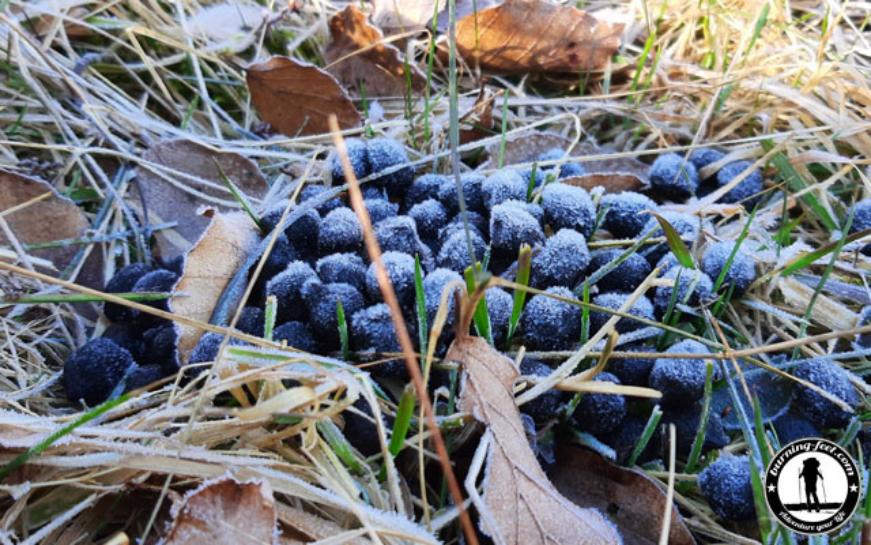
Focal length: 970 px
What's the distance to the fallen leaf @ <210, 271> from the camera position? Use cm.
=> Somewhere near 20.1 cm.
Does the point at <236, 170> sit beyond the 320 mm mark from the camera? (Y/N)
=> N.
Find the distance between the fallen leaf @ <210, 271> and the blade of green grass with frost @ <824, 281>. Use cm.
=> Best guess: 12.6 cm.
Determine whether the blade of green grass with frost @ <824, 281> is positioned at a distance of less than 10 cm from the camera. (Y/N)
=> N.
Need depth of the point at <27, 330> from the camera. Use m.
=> Estimated at 0.206 m.
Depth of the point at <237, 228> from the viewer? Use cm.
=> The depth is 20.9 cm.
